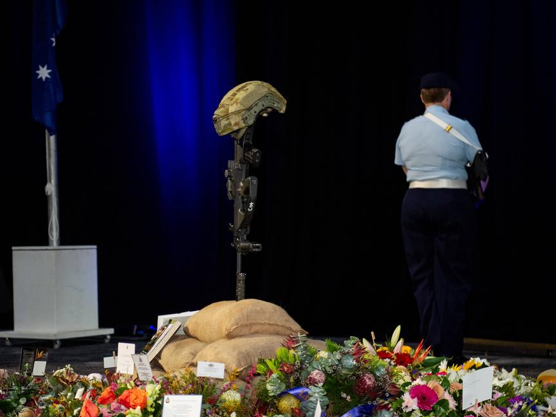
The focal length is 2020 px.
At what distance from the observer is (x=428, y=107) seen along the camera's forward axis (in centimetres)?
904

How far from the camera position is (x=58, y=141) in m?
13.7

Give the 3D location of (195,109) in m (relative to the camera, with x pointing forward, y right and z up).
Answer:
(13.08, -0.53, 0.64)

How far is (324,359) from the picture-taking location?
15.8 feet

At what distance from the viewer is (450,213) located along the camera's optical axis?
8783mm

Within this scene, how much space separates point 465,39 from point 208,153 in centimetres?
247

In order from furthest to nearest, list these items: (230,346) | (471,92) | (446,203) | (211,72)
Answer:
(211,72) > (471,92) > (446,203) > (230,346)

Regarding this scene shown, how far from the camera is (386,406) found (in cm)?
470

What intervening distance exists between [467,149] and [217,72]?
14.1ft

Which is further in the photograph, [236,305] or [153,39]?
[153,39]

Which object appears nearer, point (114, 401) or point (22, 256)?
point (114, 401)

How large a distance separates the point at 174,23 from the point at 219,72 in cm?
58

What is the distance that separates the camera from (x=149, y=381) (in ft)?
16.7

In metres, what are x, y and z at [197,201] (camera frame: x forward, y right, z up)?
(13.02, -0.52, 0.04)

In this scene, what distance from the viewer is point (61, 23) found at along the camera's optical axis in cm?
1217

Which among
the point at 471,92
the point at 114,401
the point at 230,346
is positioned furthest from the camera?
the point at 471,92

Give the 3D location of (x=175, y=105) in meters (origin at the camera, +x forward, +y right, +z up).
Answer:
(13.21, -0.67, 0.68)

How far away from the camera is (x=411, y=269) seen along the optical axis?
9133 mm

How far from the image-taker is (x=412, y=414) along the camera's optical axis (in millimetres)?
4701

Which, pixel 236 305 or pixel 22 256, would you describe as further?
pixel 22 256

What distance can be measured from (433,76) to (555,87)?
1673mm

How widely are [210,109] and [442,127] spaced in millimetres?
4336

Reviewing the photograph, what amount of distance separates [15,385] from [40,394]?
0.26 feet
